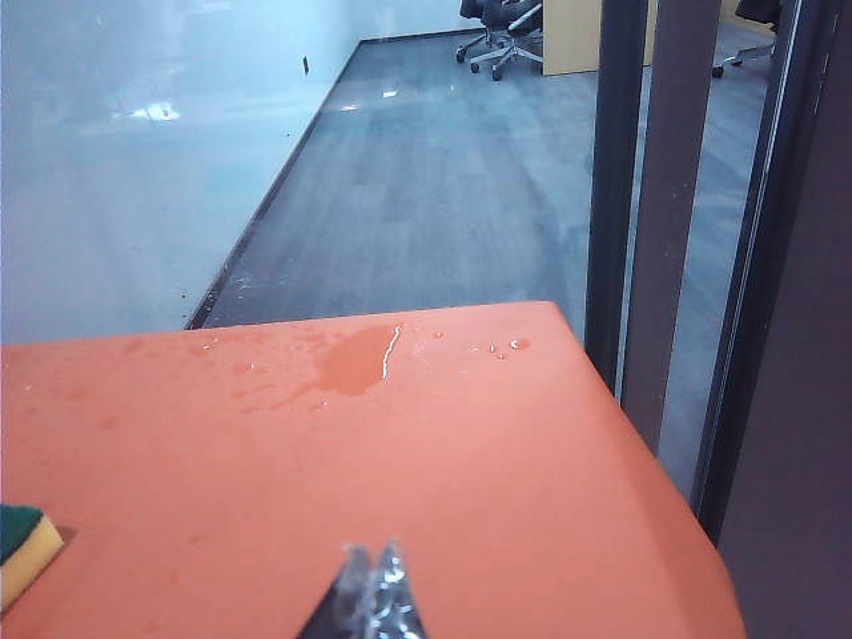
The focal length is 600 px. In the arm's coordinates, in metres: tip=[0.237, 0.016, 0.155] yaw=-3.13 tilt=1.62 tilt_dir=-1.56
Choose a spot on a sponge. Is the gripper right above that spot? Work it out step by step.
Sponge: pixel (21, 546)
Where the gripper would land: below the image
Offset right in the image ≈ -0.213 m
Offset up in the image ≈ 0.137 m
Image right, in the arm's axes = (cos(yaw), sin(yaw)) = (cos(-3.13), sin(-3.13)) = (-1.000, -0.012)
Image up, in the arm's axes = (-sin(yaw), cos(yaw)) = (0.012, -1.000)
Move = offset right × image right + offset up × image up = -0.213 × (-1.000, -0.012) + 0.137 × (0.012, -1.000) = (0.215, -0.134) m
New position = tip + move = (0.237, 0.016) + (0.215, -0.134) = (0.452, -0.118) m
Length of the move = √(0.215² + (-0.134)²) = 0.253 m
Lined up (within 0.02 m)? 0.253 ≥ 0.02, so no
